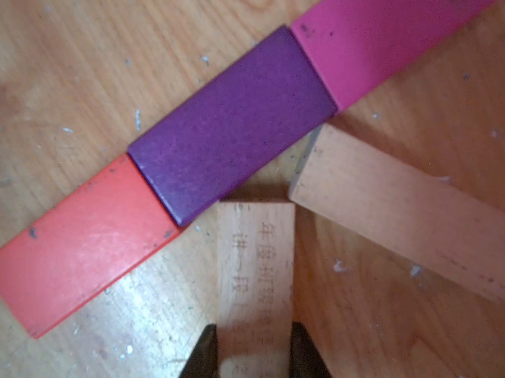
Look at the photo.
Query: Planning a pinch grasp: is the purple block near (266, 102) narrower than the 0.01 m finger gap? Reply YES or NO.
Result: NO
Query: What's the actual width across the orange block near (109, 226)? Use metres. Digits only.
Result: 0.029
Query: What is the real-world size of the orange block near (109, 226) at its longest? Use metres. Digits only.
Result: 0.060
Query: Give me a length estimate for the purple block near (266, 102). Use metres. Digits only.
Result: 0.059
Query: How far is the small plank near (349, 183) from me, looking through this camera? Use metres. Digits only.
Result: 0.081
